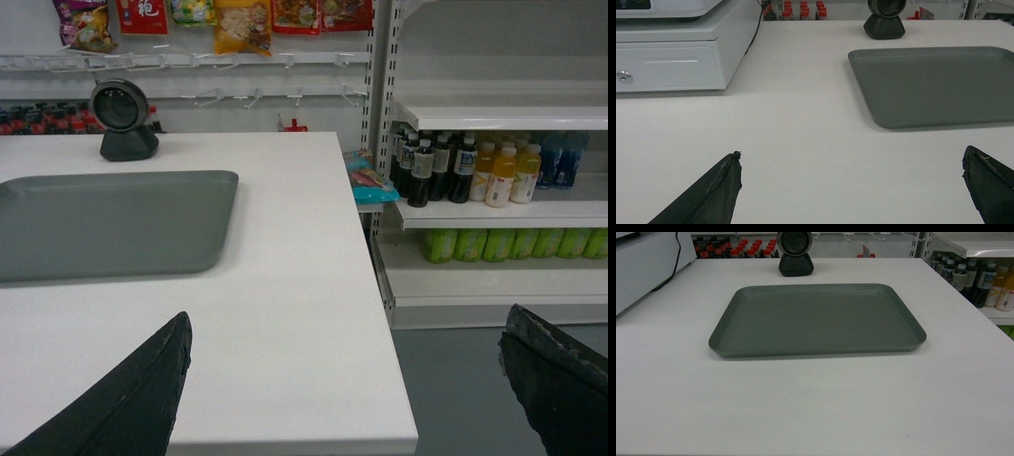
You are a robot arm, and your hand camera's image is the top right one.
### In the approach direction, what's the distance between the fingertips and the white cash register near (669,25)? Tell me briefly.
343 millimeters in the pointing direction.

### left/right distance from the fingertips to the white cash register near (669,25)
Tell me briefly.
Close to 243 millimeters to the left.

